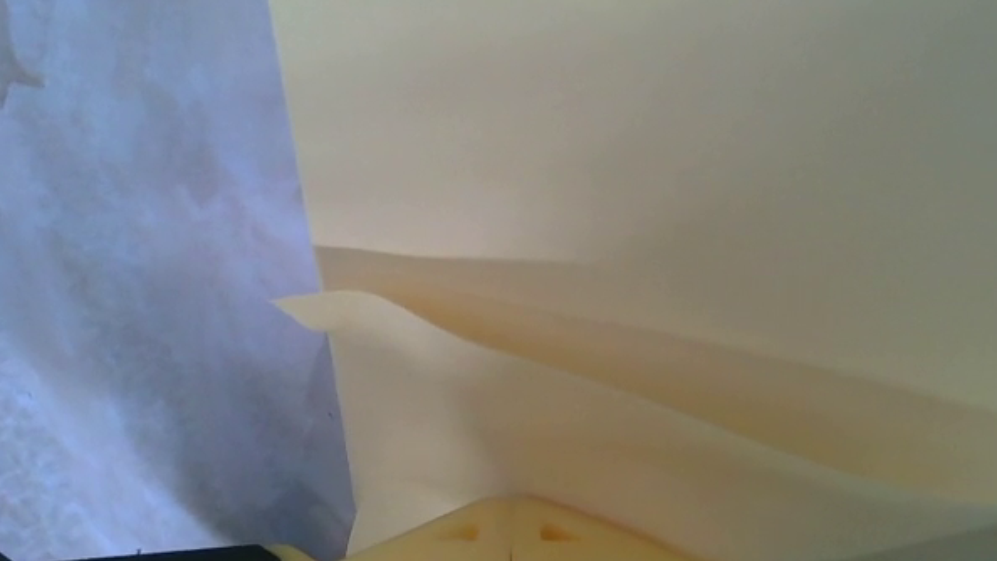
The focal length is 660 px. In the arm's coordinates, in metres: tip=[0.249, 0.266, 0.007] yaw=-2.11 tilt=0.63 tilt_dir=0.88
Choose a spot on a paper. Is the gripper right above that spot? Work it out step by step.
Paper: pixel (672, 157)
Where the gripper would land: (518, 529)
Offset right in the picture ~ 0.019 m
Offset up in the picture ~ 0.056 m
Picture right, in the arm's axes = (cos(yaw), sin(yaw)) = (cos(-2.11), sin(-2.11)) = (-0.513, -0.858)
Picture up, in the arm's axes = (-sin(yaw), cos(yaw)) = (0.858, -0.513)
Move = offset right * picture right + offset up * picture up = 0.019 * (-0.513, -0.858) + 0.056 * (0.858, -0.513) = (0.038, -0.045) m
Target = tip + move = (0.249, 0.266) + (0.038, -0.045) = (0.287, 0.221) m
Length of the move = sqrt(0.038**2 + (-0.045)**2) = 0.059 m
Lined up (within 0.02 m)? 0.059 >= 0.02, so no
